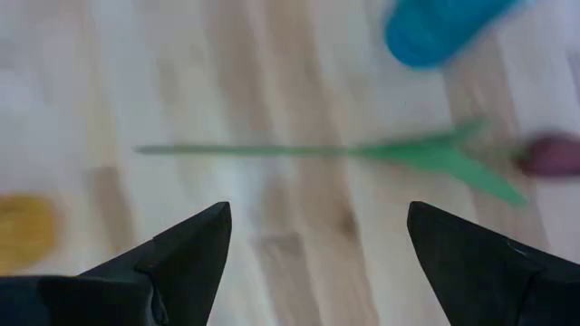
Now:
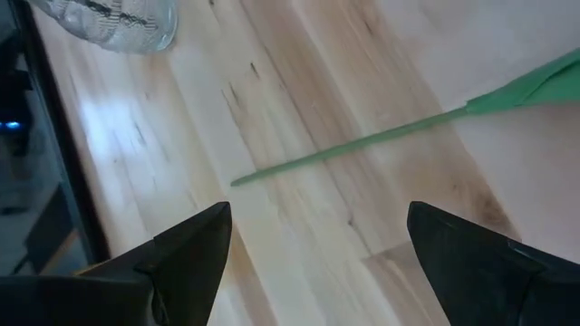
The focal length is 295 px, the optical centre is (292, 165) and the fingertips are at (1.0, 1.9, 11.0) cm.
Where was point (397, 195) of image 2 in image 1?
[290, 197]
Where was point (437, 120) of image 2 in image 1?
[338, 152]
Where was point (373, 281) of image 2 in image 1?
[255, 259]
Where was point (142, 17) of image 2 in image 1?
out of view
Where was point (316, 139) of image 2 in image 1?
[239, 136]
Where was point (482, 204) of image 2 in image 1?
[346, 217]
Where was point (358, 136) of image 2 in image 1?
[274, 143]
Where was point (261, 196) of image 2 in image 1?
[167, 169]
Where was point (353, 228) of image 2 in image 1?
[250, 215]
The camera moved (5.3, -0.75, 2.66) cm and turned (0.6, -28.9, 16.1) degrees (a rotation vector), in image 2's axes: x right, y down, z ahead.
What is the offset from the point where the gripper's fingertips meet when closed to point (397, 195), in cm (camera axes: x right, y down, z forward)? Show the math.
Match in image 1: (290, 197)
Lens distortion: small
With the camera's turn undone = (290, 197) rotated by (-0.6, 28.9, -16.1) degrees = (462, 181)
Disparity in x = 462 − 397 = 65 px
Pixels from centre = 462 − 292 = 170 px
Depth = (focal length × move right − pixels from centre × move ahead) / disparity = (295 × 5.3 − 170 × 2.66) / 65 = (1563.5 − 452.2) / 65 = 1111.3 / 65 = 17.1 cm
Right of the camera = (x − centre x) × depth / focal length = (397 − 292) × 17.1 / 295 = 6.1 cm
Down from the camera = (y − centre y) × depth / focal length = (195 − 165) × 17.1 / 295 = 1.7 cm
From the fingertips = (right, down, depth) − fingertips = (6.1, 1.7, 17.1) − (1.0, 1.9, 11.0) = (5.1, -0.2, 6.1) cm
Would closing now pinch that exact spot? no
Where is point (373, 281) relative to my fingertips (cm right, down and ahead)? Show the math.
Match in image 1: (255, 259)
Lens distortion: small
With the camera's turn undone = (255, 259) rotated by (-0.6, 28.9, -16.1) degrees = (440, 256)
Disparity in x = 440 − 373 = 67 px
Pixels from centre = 440 − 292 = 148 px
Depth = (focal length × move right − pixels from centre × move ahead) / disparity = (295 × 5.3 − 148 × 2.66) / 67 = (1563.5 − 393.68) / 67 = 1169.82 / 67 = 17.5 cm
Right of the camera = (x − centre x) × depth / focal length = (373 − 292) × 17.5 / 295 = 4.8 cm
Down from the camera = (y − centre y) × depth / focal length = (281 − 165) × 17.5 / 295 = 6.9 cm
From the fingertips = (right, down, depth) − fingertips = (4.8, 6.9, 17.5) − (1.0, 1.9, 11.0) = (3.8, 5.0, 6.5) cm
Would closing now pinch that exact spot? no
